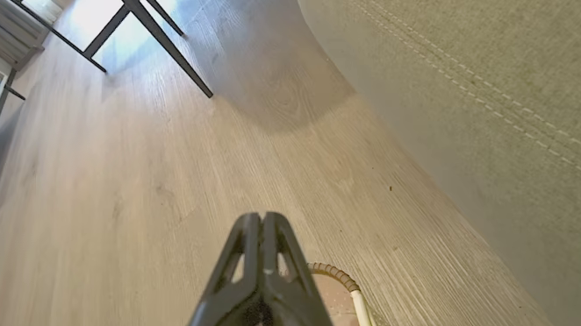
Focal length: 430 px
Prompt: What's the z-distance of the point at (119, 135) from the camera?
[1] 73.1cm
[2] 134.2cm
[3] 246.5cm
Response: 2

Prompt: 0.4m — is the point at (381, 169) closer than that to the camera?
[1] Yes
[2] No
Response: 2

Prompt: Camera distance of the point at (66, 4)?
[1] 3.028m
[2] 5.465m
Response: 1

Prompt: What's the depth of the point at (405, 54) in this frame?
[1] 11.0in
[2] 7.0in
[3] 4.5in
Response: 1

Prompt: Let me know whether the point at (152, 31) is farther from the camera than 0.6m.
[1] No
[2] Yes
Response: 2

